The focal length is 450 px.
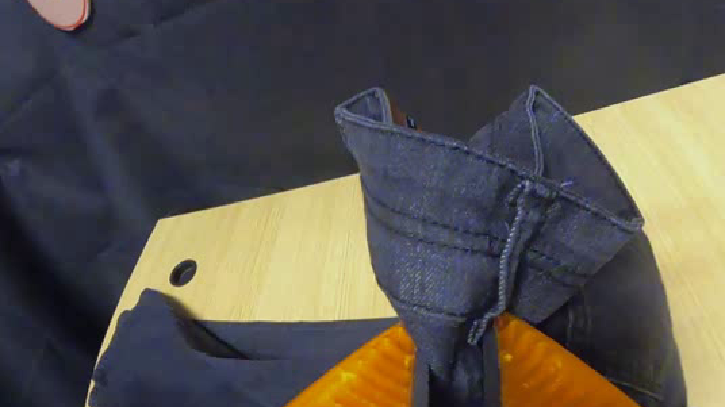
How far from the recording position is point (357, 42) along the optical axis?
44.8 centimetres

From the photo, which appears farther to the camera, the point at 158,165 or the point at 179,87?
the point at 158,165

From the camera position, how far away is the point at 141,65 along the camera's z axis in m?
0.52

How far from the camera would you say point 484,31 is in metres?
0.41

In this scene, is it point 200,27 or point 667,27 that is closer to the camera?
point 667,27

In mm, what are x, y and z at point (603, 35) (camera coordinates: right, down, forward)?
(259, -202, 383)

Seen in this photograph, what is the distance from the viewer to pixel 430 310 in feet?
0.35

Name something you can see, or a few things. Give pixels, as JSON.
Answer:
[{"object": "jeans", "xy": [484, 217]}]

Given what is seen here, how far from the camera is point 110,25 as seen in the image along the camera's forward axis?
47.5 cm

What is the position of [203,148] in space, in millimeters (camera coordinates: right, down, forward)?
(-233, -82, 598)

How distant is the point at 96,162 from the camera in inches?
26.67

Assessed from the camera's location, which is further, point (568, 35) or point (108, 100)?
point (108, 100)

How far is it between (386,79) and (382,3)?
101 mm

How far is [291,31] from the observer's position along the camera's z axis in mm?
450

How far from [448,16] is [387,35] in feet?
0.23

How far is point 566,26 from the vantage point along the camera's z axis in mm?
387

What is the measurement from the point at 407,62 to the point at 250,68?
19.5 centimetres

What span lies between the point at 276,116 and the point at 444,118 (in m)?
0.21
